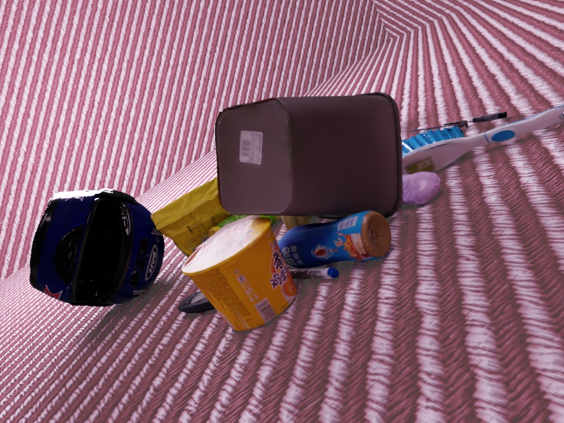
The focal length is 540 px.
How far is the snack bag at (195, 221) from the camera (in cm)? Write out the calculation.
Edges: (151, 219), (217, 180)
Real size parallel to the image plane ≈ 15.9 cm
Apparent size = sqrt((217 - 151)^2 + (219 - 180)^2) = 77 px
Depth = focal length * real size / apparent size = 540 * 15.9 / 77 = 111.5 cm
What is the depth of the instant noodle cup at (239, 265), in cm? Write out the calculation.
Edges: (213, 234), (283, 311)
Real size parallel to the image plane ≈ 14.4 cm
Apparent size = sqrt((283 - 213)^2 + (311 - 234)^2) = 104 px
Depth = focal length * real size / apparent size = 540 * 14.4 / 104 = 74.8 cm
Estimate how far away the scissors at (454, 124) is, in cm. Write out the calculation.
Edges: (413, 132), (507, 112)
Real size parallel to the image plane ≈ 17.1 cm
Apparent size = sqrt((507 - 413)^2 + (132 - 112)^2) = 96 px
Depth = focal length * real size / apparent size = 540 * 17.1 / 96 = 96.2 cm
